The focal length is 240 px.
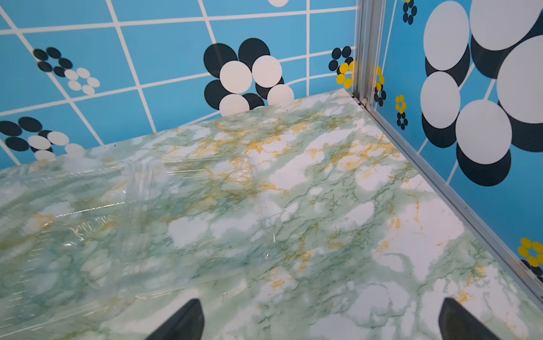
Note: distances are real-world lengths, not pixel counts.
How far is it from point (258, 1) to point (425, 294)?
452mm

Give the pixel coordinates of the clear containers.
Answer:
(85, 225)

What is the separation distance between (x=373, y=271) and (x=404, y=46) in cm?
35.6

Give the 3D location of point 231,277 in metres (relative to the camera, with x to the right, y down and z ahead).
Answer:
(-0.037, 0.103, 0.256)

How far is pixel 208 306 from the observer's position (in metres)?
0.241

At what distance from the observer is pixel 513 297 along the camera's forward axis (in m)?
0.188

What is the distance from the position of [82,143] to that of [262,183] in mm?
347

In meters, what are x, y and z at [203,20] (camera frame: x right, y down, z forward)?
(-0.103, -0.221, 0.414)

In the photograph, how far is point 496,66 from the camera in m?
0.243

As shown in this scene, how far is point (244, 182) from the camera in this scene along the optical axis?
0.345 meters

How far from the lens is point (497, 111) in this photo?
0.827ft

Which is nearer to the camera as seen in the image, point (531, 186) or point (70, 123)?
point (531, 186)

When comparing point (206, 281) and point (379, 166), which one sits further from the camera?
point (379, 166)

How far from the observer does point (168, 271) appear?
0.274m

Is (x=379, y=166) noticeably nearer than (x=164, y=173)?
Yes

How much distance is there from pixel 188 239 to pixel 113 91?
0.959ft

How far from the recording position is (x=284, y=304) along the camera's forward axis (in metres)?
0.227

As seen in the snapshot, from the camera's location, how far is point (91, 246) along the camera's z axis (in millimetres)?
314
